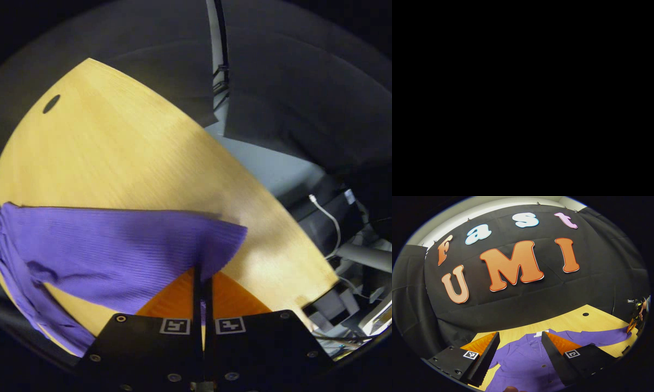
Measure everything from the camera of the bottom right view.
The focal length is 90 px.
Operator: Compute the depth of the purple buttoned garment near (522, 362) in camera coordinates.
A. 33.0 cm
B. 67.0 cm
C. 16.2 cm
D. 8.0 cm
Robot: A.
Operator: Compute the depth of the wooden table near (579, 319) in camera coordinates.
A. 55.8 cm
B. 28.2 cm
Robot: A.
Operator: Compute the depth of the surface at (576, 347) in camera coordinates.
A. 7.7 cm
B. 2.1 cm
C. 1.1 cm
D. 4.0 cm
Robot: A.
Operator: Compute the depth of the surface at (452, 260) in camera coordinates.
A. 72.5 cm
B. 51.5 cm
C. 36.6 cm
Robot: B.
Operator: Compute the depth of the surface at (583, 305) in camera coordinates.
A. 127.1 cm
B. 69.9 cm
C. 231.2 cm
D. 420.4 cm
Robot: B.
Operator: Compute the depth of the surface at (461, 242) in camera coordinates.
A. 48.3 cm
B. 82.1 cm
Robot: A.
